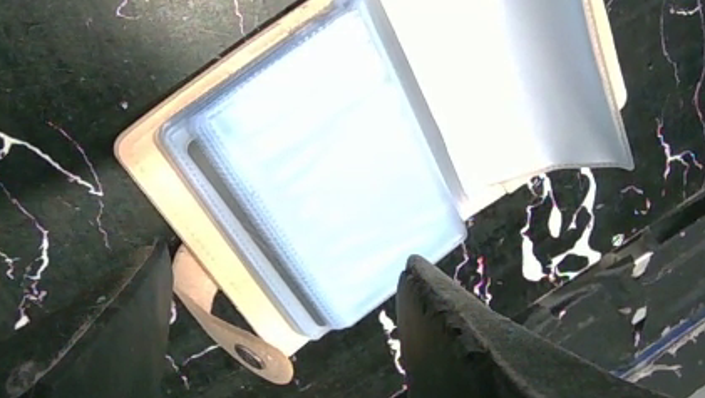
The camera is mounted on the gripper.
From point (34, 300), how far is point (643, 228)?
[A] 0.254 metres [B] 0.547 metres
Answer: A
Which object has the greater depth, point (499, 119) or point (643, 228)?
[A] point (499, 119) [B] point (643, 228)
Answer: B
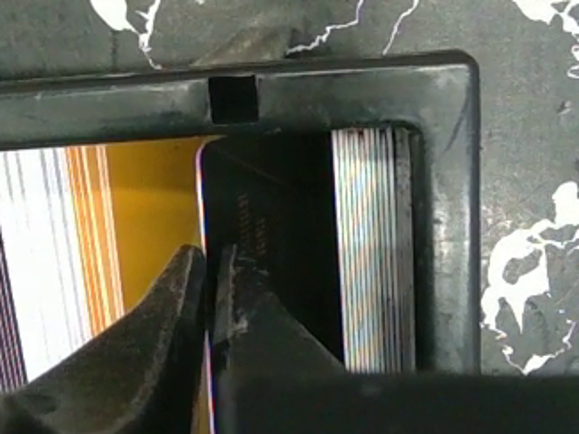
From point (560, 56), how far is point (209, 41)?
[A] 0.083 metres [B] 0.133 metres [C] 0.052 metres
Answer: A
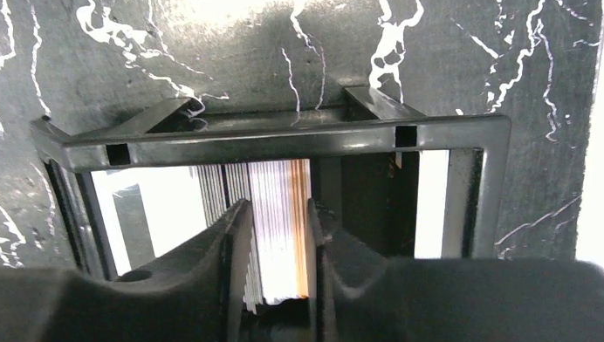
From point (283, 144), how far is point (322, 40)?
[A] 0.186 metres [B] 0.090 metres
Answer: B
